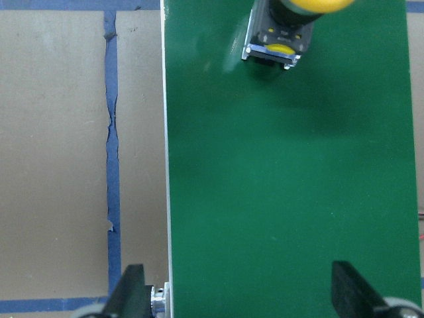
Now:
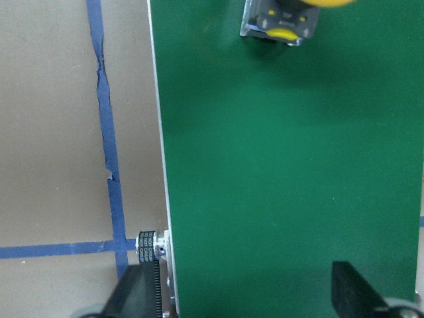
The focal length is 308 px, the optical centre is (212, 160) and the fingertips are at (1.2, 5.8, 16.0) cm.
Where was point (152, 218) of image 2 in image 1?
[150, 273]
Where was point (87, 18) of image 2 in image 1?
[104, 80]
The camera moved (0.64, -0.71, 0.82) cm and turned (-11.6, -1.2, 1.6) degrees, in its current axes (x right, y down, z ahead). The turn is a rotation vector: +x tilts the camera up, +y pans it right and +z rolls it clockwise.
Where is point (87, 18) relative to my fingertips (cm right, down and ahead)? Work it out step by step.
In image 1: (104, 80)
Lens distortion: small
Corrected for the turn = (104, 80) rotated by (11.6, 1.2, -1.6) degrees = (100, 13)
Shift in x = 100 − 87 = 13 px
Pixels from centre = 100 − 212 = -112 px
Depth = (focal length × move right − pixels from centre × move ahead) ÷ shift = (308 × 0.64 − (-112) × 0.82) ÷ 13 = (197.12 − (-91.84)) ÷ 13 = 288.96 ÷ 13 = 22.2 cm
Right of the camera = (x − centre x) × depth ÷ focal length = (87 − 212) × 22.2 ÷ 308 = -9.0 cm
Down from the camera = (y − centre y) × depth ÷ focal length = (18 − 160) × 22.2 ÷ 308 = -10.2 cm
Offset = (right, down, depth) − fingertips = (-9.0, -10.2, 22.2) − (1.2, 5.8, 16.0) = (-10.2, -16.0, 6.2) cm
Is that point where the fingertips would close? no
